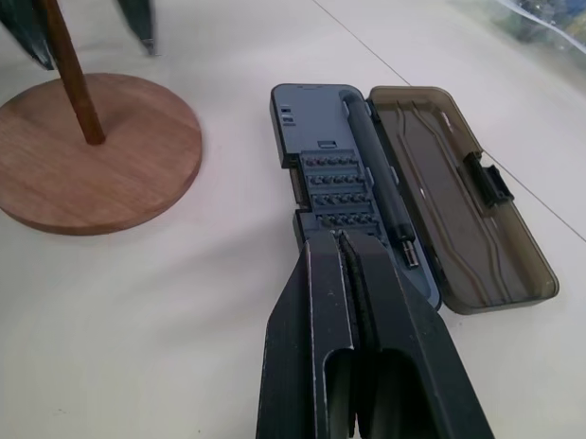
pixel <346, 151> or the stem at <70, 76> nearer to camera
stem at <70, 76>
